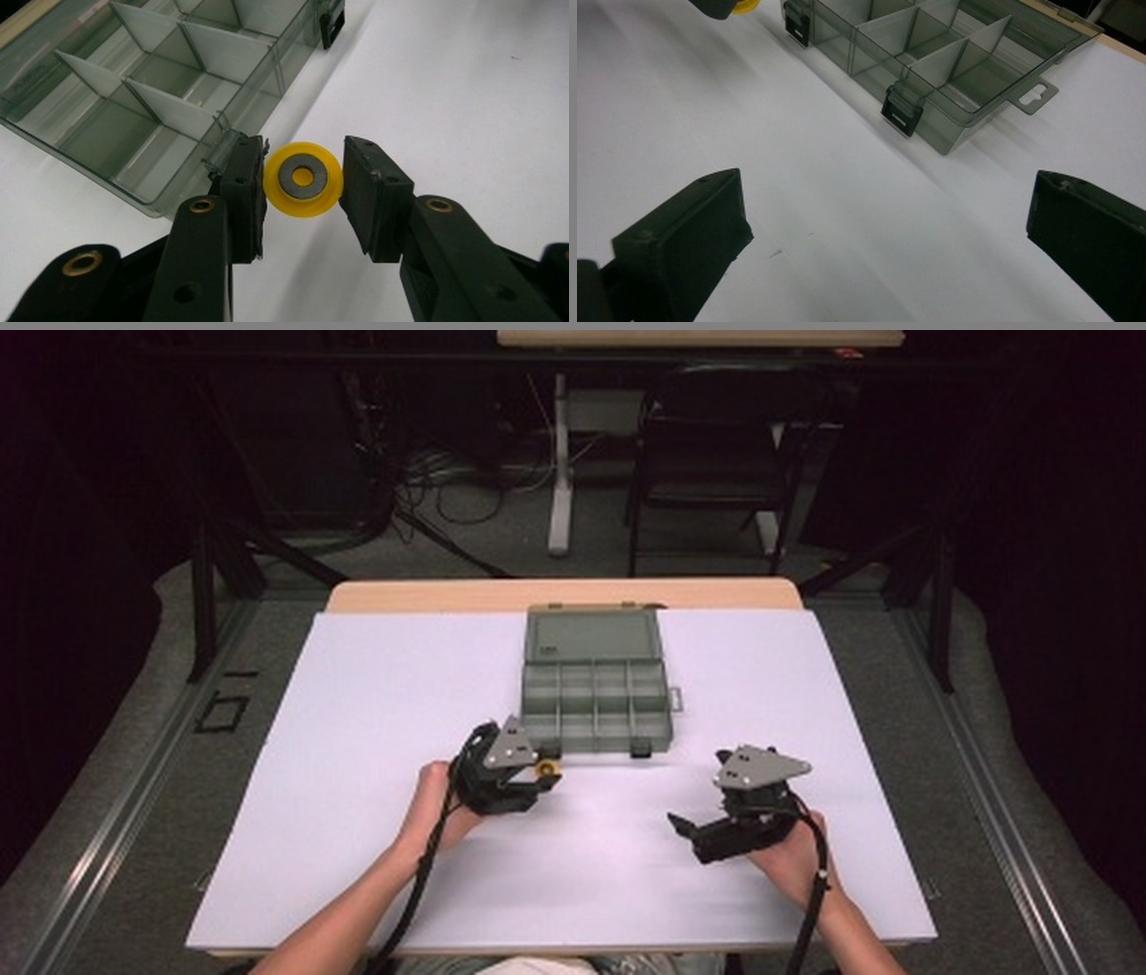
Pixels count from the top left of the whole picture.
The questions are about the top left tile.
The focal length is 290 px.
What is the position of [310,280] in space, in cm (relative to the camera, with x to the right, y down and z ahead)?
(1.2, 5.4, 13.0)

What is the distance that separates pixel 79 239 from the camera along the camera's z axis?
158 millimetres

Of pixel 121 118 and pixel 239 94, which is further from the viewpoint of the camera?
pixel 121 118

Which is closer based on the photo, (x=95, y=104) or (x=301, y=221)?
(x=301, y=221)

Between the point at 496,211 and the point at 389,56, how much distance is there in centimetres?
11.0

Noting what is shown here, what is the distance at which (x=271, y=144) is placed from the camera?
0.169m

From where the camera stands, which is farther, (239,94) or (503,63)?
(503,63)

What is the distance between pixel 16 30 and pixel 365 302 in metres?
0.360

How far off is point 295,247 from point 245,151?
6.6 centimetres

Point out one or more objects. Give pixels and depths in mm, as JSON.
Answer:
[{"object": "round yellow plastic wheel", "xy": [304, 179], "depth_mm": 94}]

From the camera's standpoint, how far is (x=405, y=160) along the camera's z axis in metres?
0.152

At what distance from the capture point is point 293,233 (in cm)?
14.2

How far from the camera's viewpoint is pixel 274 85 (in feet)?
0.542

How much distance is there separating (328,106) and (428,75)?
0.211 feet

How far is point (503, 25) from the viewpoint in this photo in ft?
0.616

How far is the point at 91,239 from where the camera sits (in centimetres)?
15.6

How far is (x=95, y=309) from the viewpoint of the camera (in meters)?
0.048

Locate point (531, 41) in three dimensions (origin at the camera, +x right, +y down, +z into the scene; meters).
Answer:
(0.152, -0.074, 0.178)
